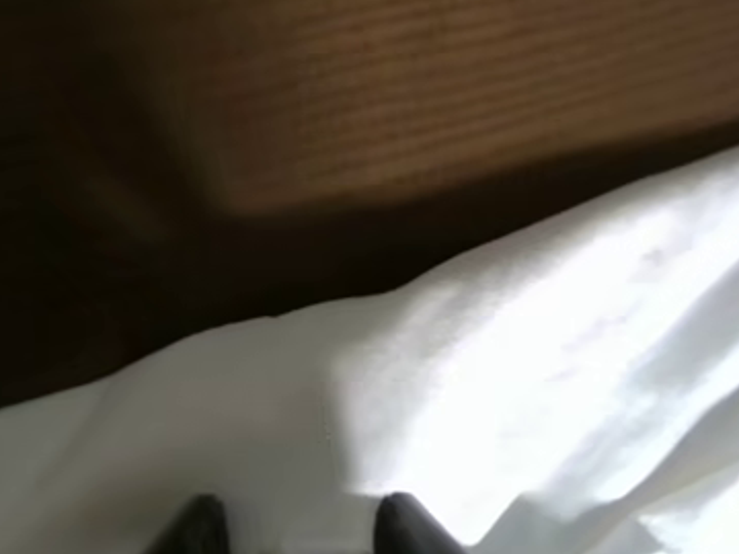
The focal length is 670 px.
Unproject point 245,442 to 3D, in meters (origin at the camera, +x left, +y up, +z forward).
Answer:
(0.023, -0.030, 0.118)

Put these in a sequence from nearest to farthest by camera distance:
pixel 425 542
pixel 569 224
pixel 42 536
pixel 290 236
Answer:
pixel 425 542, pixel 42 536, pixel 290 236, pixel 569 224

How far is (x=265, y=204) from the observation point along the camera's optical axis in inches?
5.08

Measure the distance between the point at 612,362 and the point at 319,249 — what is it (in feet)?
0.26

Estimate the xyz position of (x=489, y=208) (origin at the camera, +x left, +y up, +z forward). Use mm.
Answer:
(-27, 15, 155)

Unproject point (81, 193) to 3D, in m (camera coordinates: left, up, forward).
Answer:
(0.051, 0.015, 0.113)

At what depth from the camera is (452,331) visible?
13.5cm

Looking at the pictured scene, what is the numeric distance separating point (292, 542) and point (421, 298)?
52 millimetres

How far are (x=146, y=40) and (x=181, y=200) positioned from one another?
29mm

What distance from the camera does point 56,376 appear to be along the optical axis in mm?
115

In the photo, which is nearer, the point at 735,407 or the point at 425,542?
the point at 425,542

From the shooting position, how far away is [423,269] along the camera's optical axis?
0.15 m

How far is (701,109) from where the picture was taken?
182 millimetres

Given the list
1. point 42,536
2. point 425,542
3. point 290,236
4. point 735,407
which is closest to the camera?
point 425,542

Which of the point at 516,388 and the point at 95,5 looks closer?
the point at 95,5

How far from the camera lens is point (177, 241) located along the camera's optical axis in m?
0.12

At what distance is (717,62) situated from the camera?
7.18 inches

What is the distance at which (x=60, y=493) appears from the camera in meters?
0.11

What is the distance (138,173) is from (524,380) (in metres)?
0.09

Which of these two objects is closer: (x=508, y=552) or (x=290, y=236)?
(x=290, y=236)

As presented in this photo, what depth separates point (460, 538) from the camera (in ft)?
0.51
